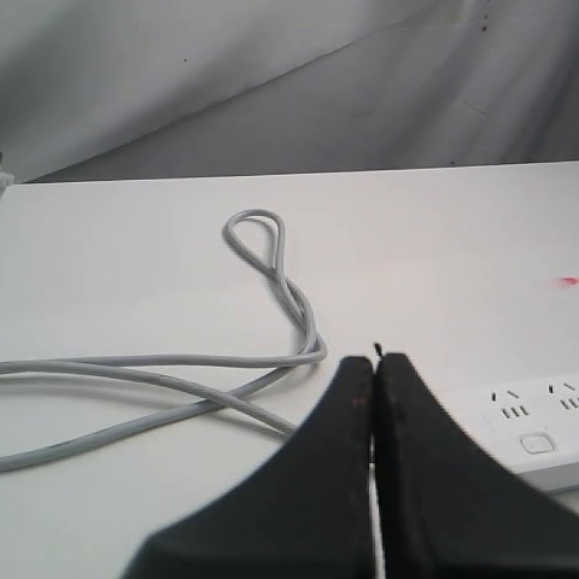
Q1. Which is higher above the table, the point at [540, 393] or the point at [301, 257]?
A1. It's the point at [540, 393].

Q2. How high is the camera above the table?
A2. The camera is at 0.275m.

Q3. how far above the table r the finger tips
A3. The tips are 0.190m up.

